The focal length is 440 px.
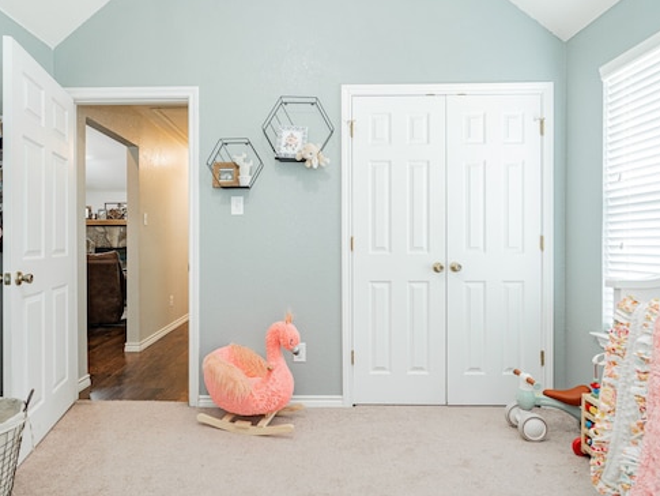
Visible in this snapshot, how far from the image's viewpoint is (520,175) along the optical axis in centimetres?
285

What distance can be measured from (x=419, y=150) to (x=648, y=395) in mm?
1916

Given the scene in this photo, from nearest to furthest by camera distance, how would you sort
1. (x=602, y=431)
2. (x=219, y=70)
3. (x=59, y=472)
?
1. (x=602, y=431)
2. (x=59, y=472)
3. (x=219, y=70)

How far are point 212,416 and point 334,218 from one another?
4.57 ft

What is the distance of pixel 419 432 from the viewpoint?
2.44 meters

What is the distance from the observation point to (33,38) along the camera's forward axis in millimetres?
2460

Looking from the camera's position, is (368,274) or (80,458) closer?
(80,458)

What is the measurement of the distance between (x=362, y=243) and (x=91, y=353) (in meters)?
2.93

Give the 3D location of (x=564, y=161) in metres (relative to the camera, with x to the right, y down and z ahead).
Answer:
(1.45, -0.54, 2.86)

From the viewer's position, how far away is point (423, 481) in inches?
76.8

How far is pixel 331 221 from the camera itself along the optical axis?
2763 millimetres

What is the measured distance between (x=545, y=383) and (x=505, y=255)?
33.3 inches

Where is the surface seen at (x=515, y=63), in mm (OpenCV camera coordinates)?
(1143, -1150, 2820)

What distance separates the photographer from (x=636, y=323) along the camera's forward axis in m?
1.21

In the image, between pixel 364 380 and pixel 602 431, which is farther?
pixel 364 380

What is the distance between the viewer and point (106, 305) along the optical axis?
5053mm

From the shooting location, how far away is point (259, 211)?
2.73 metres

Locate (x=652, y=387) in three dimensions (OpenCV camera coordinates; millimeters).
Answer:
(781, 339, 1138)

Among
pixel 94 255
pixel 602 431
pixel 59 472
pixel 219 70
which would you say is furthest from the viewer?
pixel 94 255

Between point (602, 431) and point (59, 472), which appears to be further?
point (59, 472)

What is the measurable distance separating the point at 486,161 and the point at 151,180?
3.30 metres

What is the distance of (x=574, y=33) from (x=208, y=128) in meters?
2.30

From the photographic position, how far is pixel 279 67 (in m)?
2.72
